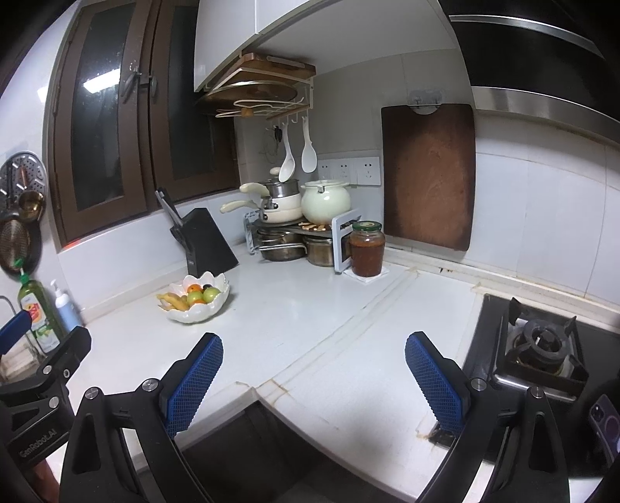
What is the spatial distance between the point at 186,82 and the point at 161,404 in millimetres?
1026

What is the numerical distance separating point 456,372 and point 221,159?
0.986 m

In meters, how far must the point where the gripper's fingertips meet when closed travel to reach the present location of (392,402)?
0.261

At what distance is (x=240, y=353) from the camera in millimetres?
423

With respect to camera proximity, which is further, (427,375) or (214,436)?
(214,436)

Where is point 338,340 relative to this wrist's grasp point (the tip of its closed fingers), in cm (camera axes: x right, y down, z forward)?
(4.6, 10.6, 31.0)

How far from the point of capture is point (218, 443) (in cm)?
31.3

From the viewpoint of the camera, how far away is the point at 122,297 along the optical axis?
0.595m

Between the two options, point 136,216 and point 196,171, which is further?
point 196,171

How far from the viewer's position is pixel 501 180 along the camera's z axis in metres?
0.429

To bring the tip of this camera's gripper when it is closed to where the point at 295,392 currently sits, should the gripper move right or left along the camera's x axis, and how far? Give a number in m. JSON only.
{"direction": "left", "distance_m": 0.029}

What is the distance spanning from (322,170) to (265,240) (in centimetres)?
32.3

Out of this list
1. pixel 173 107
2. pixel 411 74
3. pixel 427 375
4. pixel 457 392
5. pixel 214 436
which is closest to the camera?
pixel 457 392

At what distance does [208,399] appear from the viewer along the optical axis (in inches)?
12.49

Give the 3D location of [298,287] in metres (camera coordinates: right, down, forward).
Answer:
(-0.043, 0.058, 0.653)

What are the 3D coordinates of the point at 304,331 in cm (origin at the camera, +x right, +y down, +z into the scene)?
(-1.9, 13.4, 47.6)

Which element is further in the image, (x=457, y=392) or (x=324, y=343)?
(x=324, y=343)

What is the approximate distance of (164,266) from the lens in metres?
0.708

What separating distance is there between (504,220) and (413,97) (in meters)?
0.410

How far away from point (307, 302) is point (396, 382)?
300mm

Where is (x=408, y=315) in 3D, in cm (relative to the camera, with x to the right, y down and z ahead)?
(20.7, 10.8, 48.6)

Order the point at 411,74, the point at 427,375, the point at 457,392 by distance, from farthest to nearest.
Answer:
the point at 411,74, the point at 427,375, the point at 457,392

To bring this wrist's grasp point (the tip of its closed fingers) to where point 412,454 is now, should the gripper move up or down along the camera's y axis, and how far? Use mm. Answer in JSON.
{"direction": "down", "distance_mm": 201}

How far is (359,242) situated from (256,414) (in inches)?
18.91

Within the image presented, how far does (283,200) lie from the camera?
30.15 inches

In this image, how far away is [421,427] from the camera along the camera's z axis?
24.6 centimetres

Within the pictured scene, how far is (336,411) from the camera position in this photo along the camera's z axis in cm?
29.5
